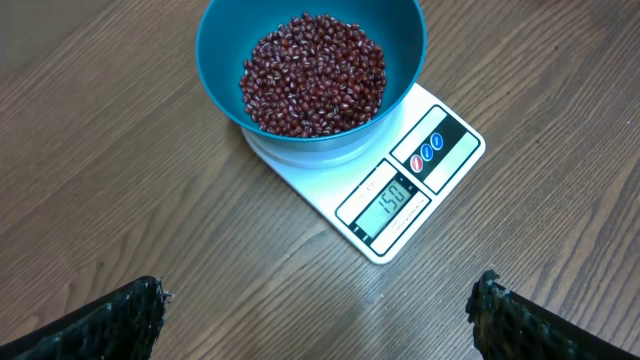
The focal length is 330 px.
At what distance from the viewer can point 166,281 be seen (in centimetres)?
28.8

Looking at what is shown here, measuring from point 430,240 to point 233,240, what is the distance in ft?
0.577

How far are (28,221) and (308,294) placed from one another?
28.2 cm

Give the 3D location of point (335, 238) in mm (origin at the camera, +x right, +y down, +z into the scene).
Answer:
(13, 51, 290)

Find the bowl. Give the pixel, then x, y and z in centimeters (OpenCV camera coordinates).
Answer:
[216, 60], at (-8.4, -9.6, 25.8)

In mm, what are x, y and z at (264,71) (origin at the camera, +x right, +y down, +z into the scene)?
(-49, -95, 281)

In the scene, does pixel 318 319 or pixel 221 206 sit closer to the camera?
pixel 318 319

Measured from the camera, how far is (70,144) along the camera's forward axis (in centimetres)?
33.6

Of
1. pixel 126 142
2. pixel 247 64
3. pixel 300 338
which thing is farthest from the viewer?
pixel 126 142

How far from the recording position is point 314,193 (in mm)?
281

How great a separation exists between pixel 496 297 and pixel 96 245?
0.337 metres

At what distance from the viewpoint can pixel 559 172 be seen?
0.970ft

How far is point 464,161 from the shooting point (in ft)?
0.947

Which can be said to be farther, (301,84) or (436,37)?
(436,37)

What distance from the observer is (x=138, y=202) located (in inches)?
12.28

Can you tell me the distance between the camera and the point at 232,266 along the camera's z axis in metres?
0.288

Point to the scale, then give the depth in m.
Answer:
[439, 150], 0.290 m

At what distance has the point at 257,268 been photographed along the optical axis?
28.7cm

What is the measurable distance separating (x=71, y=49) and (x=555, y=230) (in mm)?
540
